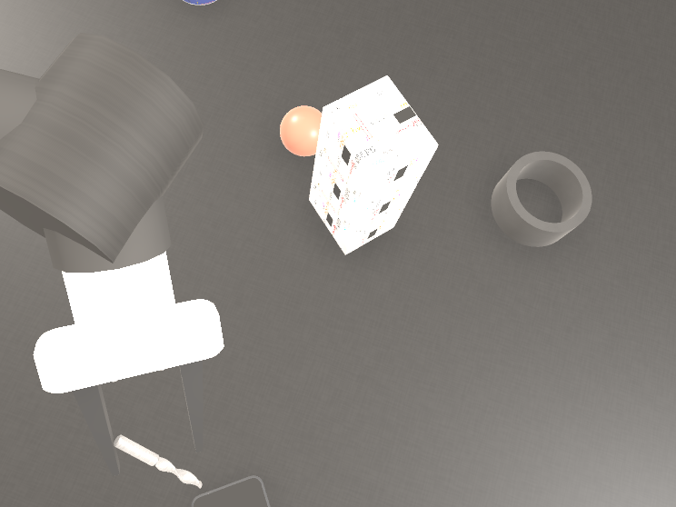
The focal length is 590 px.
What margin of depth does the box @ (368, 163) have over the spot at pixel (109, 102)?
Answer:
Measured from the camera, the box @ (368, 163) sits behind the spot at pixel (109, 102) by 12.0 centimeters.
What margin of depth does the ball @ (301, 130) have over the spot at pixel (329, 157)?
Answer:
Measured from the camera, the ball @ (301, 130) sits behind the spot at pixel (329, 157) by 9.9 centimeters.
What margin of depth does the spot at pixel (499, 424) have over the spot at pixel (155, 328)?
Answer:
Measured from the camera, the spot at pixel (499, 424) sits behind the spot at pixel (155, 328) by 19.4 centimeters.
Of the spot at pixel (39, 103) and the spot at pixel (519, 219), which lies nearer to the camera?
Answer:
Between the spot at pixel (39, 103) and the spot at pixel (519, 219), the one more in the foreground is the spot at pixel (39, 103).
